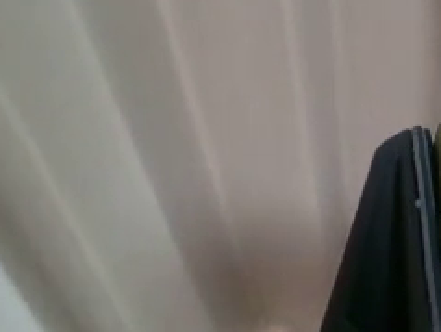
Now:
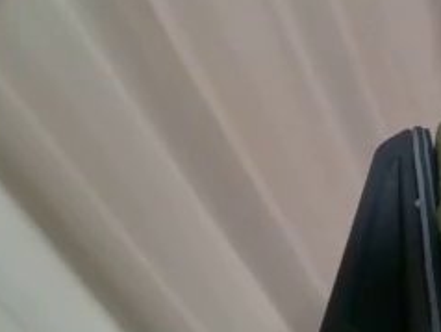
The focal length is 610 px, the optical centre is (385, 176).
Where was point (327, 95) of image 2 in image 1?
[294, 7]
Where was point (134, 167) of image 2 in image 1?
[41, 28]
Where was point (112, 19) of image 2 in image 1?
out of view
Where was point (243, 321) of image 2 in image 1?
[135, 234]
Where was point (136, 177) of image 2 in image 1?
[41, 40]
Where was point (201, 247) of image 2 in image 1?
[104, 142]
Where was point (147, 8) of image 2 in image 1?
out of view
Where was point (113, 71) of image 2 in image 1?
out of view
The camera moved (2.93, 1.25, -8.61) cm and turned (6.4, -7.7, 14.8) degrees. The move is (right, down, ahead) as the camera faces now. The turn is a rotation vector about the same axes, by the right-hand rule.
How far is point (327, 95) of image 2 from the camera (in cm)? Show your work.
Same point in image 1: (294, 7)
Lens distortion: small
Without the rotation = (294, 7) rotated by (-6.4, 7.7, -14.8) degrees = (347, 97)
Disparity in x = 347 - 327 = 20 px
Pixels from centre = 347 - 385 = -38 px
Depth = (focal length * move right - pixels from centre * move ahead) / disparity = (610 * 2.93 - (-38) * (-8.61)) / 20 = (1787.3 - 327.18) / 20 = 1460.12 / 20 = 73.0 cm
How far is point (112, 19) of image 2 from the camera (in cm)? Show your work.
Same point in image 1: out of view, so can't triangulate
Estimated depth ≈ 59.1 cm
